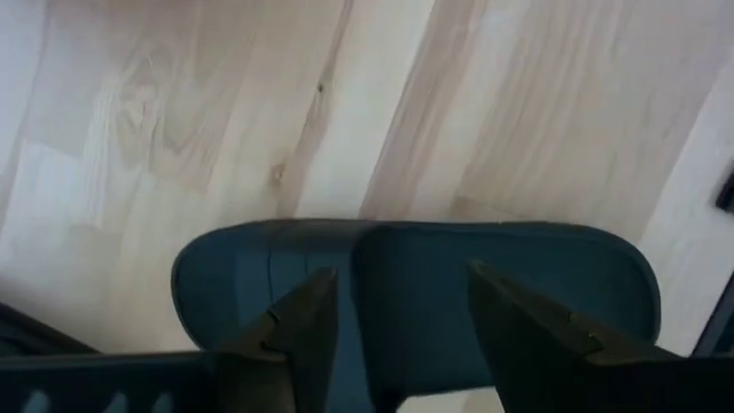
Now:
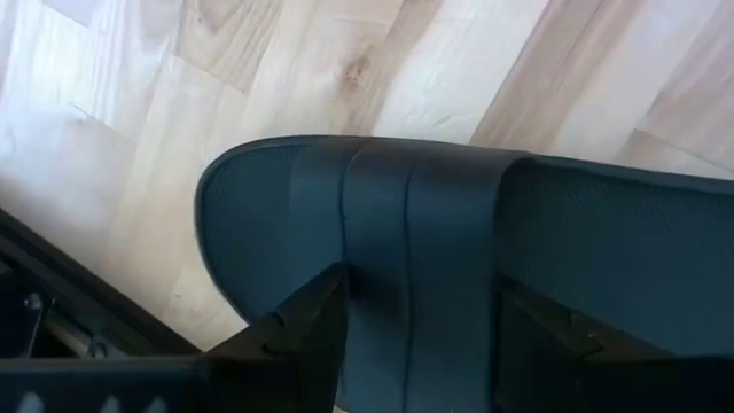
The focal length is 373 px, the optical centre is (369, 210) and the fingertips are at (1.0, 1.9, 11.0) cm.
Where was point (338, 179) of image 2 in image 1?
[267, 254]
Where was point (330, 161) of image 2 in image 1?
[261, 243]
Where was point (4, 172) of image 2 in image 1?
[4, 274]
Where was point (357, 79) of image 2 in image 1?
[279, 179]
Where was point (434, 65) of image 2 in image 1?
[328, 165]
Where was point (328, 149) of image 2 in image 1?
[259, 235]
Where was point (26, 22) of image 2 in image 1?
[28, 161]
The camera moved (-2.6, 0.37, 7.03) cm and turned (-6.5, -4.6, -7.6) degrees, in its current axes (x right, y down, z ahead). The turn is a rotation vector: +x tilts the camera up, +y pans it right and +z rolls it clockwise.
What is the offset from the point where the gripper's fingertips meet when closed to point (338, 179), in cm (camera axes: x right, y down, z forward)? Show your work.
Same point in image 1: (267, 254)
Lens distortion: small
Corrected for the turn = (267, 254) rotated by (6.5, 4.6, 7.6) degrees = (297, 200)
Parallax in x = 297 − 338 = -41 px
Pixels from centre = 297 − 369 = -72 px
Depth = (focal length × move right − pixels from centre × move ahead) / parallax = (373 × (-2.6) − (-72) × 7.03) / (-41) = (-969.8 − (-506.16)) / (-41) = -463.64 / (-41) = 11.3 cm
Right of the camera = (x − centre x) × depth / focal length = (338 − 369) × 11.3 / 373 = -0.9 cm
Down from the camera = (y − centre y) × depth / focal length = (179 − 210) × 11.3 / 373 = -0.9 cm
Offset = (right, down, depth) − fingertips = (-0.9, -0.9, 11.3) − (1.0, 1.9, 11.0) = (-1.9, -2.8, 0.3) cm
Is that point where the fingertips would close? no
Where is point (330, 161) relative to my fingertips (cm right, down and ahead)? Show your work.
Same point in image 1: (261, 243)
Lens distortion: small
Corrected for the turn = (261, 243) rotated by (6.5, 4.6, 7.6) degrees = (292, 188)
Parallax in x = 292 − 330 = -38 px
Pixels from centre = 292 − 369 = -77 px
Depth = (focal length × move right − pixels from centre × move ahead) / parallax = (373 × (-2.6) − (-77) × 7.03) / (-38) = (-969.8 − (-541.31)) / (-38) = -428.49 / (-38) = 11.3 cm
Right of the camera = (x − centre x) × depth / focal length = (330 − 369) × 11.3 / 373 = -1.2 cm
Down from the camera = (y − centre y) × depth / focal length = (161 − 210) × 11.3 / 373 = -1.5 cm
Offset = (right, down, depth) − fingertips = (-1.2, -1.5, 11.3) − (1.0, 1.9, 11.0) = (-2.2, -3.4, 0.3) cm
Is that point where the fingertips would close? no
